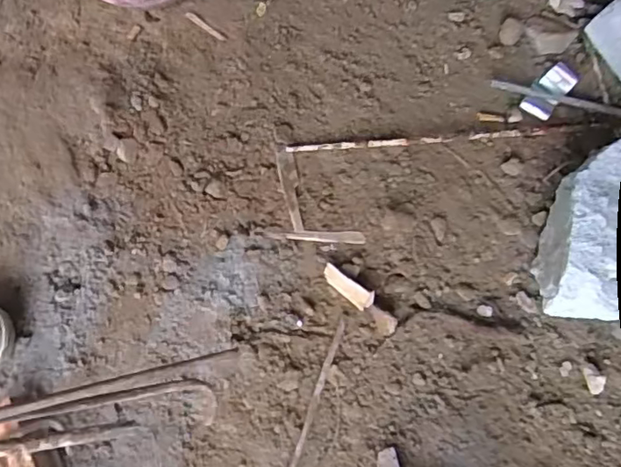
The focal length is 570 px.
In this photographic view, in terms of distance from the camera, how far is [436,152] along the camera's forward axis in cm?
71.3

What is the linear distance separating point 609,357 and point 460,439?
195 millimetres

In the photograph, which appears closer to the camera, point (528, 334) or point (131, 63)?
point (528, 334)

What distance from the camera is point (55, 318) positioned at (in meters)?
0.65

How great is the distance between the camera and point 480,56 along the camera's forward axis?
76.3 centimetres

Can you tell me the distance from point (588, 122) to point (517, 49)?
0.442 ft

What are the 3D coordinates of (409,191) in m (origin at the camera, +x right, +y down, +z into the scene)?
(0.122, -0.051, 0.701)

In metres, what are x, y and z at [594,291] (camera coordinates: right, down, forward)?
(0.296, 0.061, 0.593)

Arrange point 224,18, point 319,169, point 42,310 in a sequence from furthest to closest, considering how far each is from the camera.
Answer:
point 224,18
point 319,169
point 42,310

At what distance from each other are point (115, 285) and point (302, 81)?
1.154 ft

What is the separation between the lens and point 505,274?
0.67m

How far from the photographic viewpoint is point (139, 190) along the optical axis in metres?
0.70

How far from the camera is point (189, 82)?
0.76 meters

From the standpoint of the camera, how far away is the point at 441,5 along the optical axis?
0.79m

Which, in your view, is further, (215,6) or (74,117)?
(215,6)

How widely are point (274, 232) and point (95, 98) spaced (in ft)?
0.94

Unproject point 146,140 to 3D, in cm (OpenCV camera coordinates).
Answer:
(-20.7, -11.8, 71.6)

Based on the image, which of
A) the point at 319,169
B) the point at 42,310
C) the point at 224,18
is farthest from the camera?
the point at 224,18

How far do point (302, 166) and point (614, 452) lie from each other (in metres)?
0.47

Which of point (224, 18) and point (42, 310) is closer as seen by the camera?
point (42, 310)

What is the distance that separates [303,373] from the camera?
2.081 ft

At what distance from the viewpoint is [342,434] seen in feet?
2.02

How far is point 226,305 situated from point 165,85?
0.31 metres
